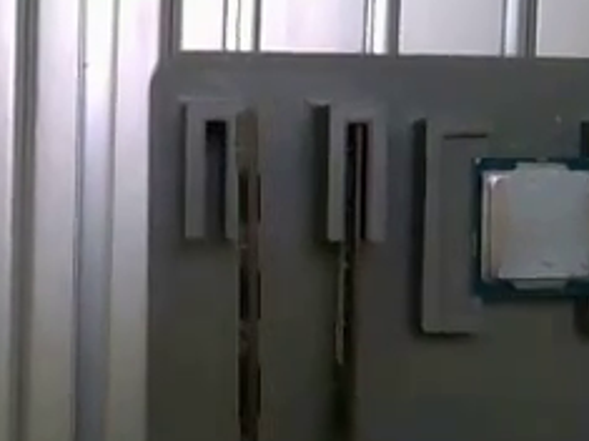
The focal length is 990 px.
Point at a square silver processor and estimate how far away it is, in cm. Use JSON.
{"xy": [540, 229], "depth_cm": 26.1}
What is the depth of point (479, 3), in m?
0.28
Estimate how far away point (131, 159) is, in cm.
27.5
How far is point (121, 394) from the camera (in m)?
0.28
